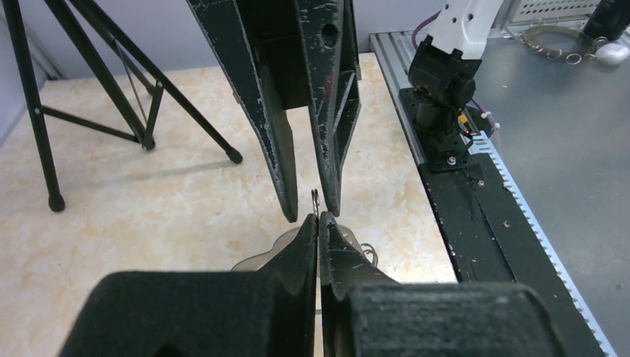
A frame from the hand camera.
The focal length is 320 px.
Comparing the spot at pixel 263,145 and the spot at pixel 483,86, the more distant object is the spot at pixel 483,86.
The distance between the lens and the spot at pixel 91,18 is 35.0 cm.
The distance from the camera to the spot at pixel 524,108 is 56.8 cm.
